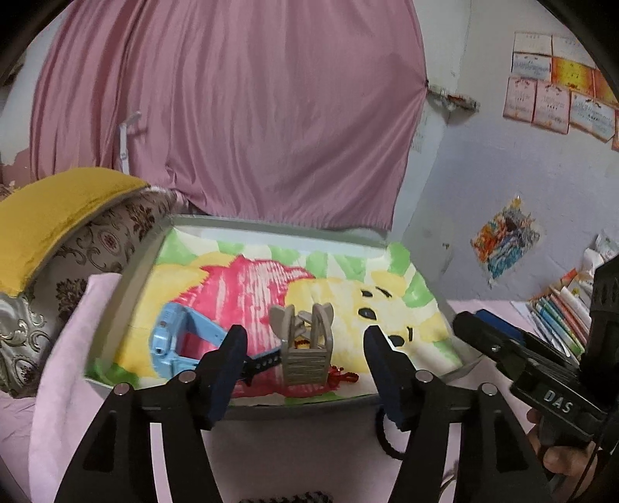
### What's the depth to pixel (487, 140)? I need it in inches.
That's 32.5 inches.

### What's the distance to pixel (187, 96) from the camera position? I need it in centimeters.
81.4 centimeters or so.

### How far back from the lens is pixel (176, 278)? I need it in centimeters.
About 22.8 centimeters from the camera.

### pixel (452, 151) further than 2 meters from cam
no

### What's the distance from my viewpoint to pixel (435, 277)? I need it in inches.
The camera is 48.5 inches from pixel (435, 277).

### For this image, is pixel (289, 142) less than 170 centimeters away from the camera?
yes

